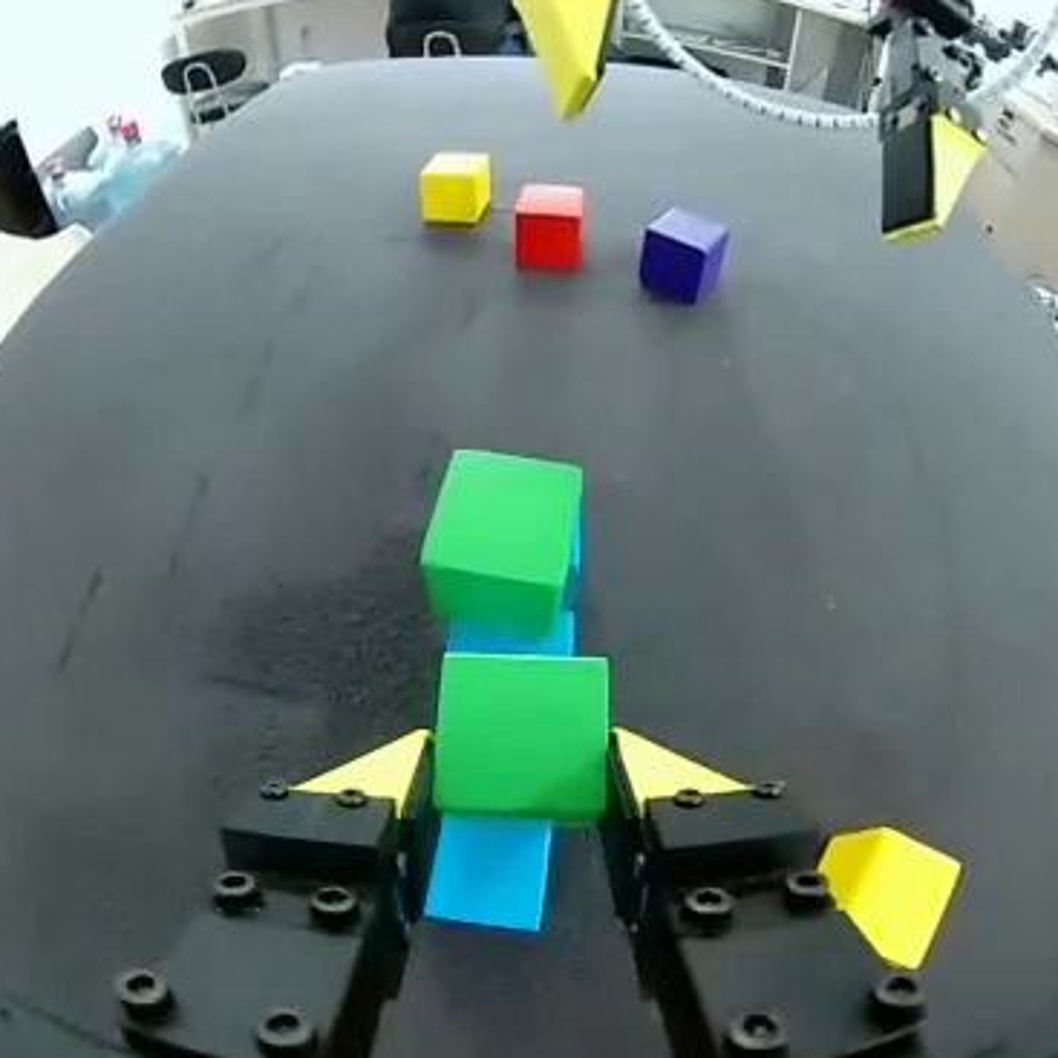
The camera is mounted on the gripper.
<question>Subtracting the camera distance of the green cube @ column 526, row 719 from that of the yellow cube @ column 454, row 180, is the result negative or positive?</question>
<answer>positive</answer>
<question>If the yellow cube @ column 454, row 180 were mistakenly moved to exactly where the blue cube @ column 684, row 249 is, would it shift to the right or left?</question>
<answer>right</answer>
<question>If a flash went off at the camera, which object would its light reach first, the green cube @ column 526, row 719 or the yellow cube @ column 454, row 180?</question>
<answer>the green cube</answer>
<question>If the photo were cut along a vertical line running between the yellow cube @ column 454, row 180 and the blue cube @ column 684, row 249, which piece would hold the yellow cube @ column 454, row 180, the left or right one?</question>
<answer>left</answer>
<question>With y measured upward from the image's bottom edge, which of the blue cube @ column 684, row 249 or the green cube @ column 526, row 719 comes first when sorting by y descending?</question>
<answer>the blue cube</answer>
